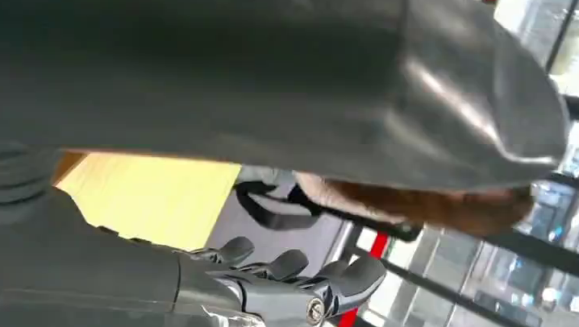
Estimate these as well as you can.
What distance is pixel column 322, row 256 from the camera at in metres?
Answer: ~3.13 m
Judge whether pixel column 543, row 284 lies more than 6.2 m away from the camera.
Answer: nope
Looking at this photo, what's the depth of pixel column 449, row 294 in metres?
Answer: ~2.87 m
What's the distance to pixel column 131, row 196 from the camera position in metres?
Answer: ~0.51 m
Under 3.6 m from the camera, pixel column 578, row 325?
Answer: yep
I'd like the distance from the camera to pixel column 475, row 316. (Unit: metres)
Answer: ~2.75 m
